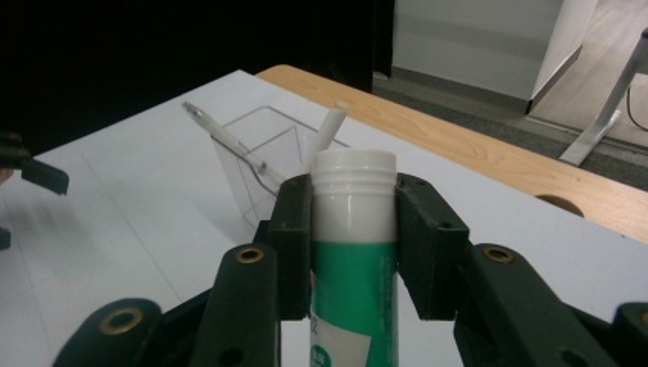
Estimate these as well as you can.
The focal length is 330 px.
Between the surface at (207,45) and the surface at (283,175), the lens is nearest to the surface at (283,175).
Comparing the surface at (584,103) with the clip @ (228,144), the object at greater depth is the surface at (584,103).
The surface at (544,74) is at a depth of 146.4 centimetres.
